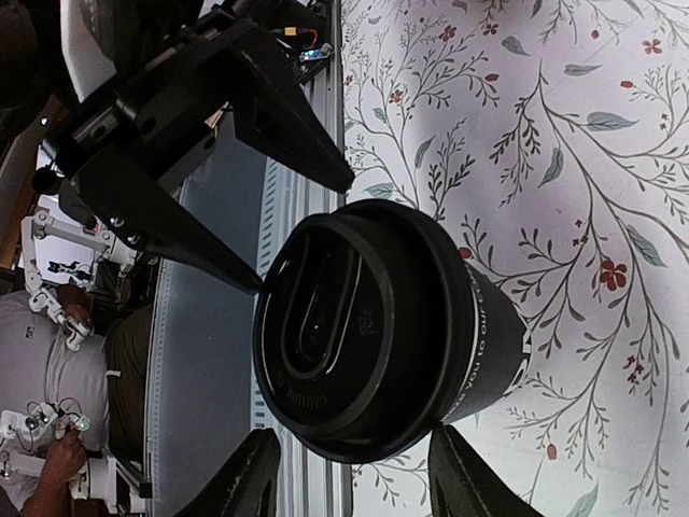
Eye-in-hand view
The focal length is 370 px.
For this image, determine the depth of the spot at [493, 144]. A rough figure will do. Spell it out. Answer: twenty-two centimetres
Ranking the spot at [48, 379] and the spot at [567, 403] by distance from the camera, which comes out farther? Answer: the spot at [48, 379]
I'm trying to tell which is farther from the camera, the spot at [575, 167] or the spot at [475, 473]. Answer: the spot at [575, 167]
Find the depth of the spot at [179, 493]. A rough figure will do. Spell it out. Answer: forty-two centimetres
Estimate the real-world distance between the spot at [475, 473] and the spot at [575, 167]. A rough figure will do. Spell it out. Answer: eighteen centimetres
What depth does the camera see the spot at [454, 332] at? A rough figure will do. Spell it out. Answer: nine centimetres
